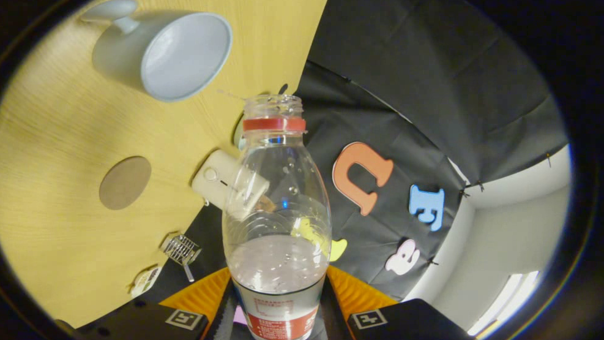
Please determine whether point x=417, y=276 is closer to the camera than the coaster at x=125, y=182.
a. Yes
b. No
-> b
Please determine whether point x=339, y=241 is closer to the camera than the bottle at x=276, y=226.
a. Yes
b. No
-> b
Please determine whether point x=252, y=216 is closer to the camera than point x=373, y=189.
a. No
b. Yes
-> b
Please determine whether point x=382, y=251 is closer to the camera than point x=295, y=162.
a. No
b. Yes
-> a
